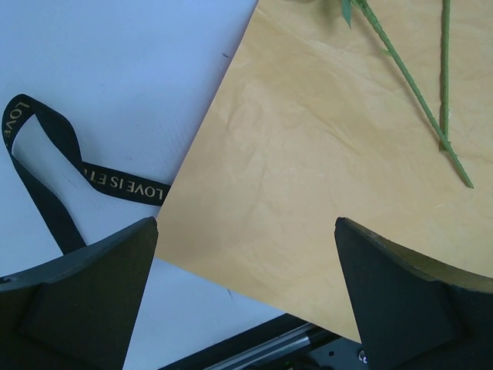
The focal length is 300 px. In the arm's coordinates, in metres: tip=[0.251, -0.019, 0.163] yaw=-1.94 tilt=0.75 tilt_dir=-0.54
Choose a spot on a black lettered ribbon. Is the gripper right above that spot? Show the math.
Black lettered ribbon: pixel (116, 184)
Going straight down, the gripper lands at: (223, 186)
Offset right in the picture ≈ -0.099 m
Offset up in the picture ≈ 0.004 m
Picture right, in the arm's axes = (cos(yaw), sin(yaw)) = (cos(-1.94), sin(-1.94)) = (-0.361, -0.933)
Picture up, in the arm's axes = (-sin(yaw), cos(yaw)) = (0.933, -0.361)
Move = offset right × picture right + offset up × picture up = -0.099 × (-0.361, -0.933) + 0.004 × (0.933, -0.361) = (0.039, 0.091) m
New position = tip + move = (0.251, -0.019) + (0.039, 0.091) = (0.290, 0.072) m
Distance to move = √(0.039² + 0.091²) = 0.099 m
Lined up (within 0.02 m)? 0.099 ≥ 0.02, so no
